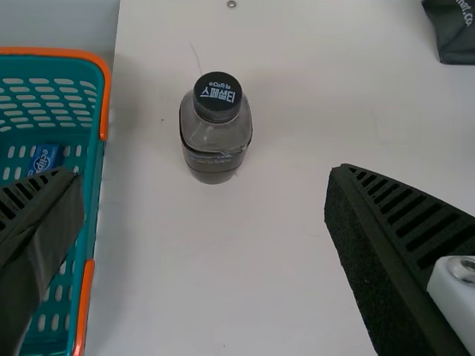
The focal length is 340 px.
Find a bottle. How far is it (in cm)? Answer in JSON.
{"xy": [215, 122], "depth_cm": 27.0}
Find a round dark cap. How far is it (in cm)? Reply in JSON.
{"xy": [216, 91], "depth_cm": 26.4}
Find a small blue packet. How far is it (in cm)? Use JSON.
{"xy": [44, 159], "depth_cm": 52.0}
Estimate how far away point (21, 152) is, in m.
0.55
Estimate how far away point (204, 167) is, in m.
0.33
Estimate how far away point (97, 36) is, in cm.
58.4
